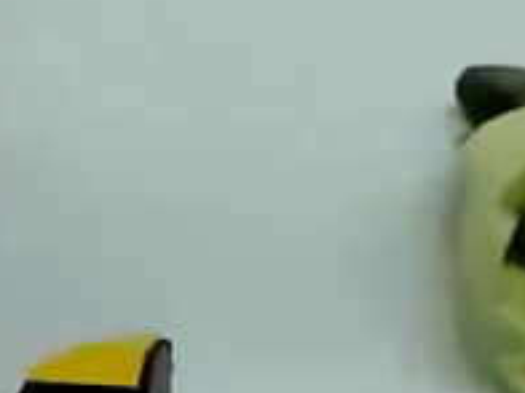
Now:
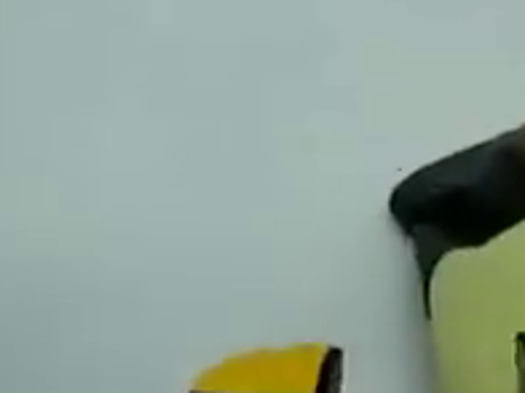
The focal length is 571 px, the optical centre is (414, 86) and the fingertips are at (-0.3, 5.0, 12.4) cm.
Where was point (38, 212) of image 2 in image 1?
[22, 114]
